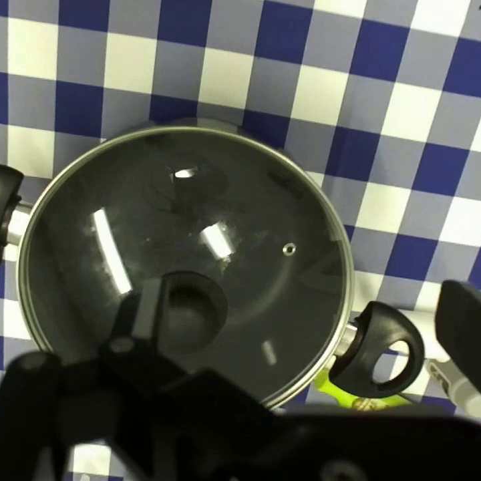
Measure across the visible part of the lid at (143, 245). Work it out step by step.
True size: about 23.8 cm
Edges: (30, 221), (349, 289)
Apparent size = sqrt((349 - 30)^2 + (289 - 221)^2) = 326 px
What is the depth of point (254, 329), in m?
0.44
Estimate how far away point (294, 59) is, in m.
0.40
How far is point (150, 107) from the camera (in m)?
0.42
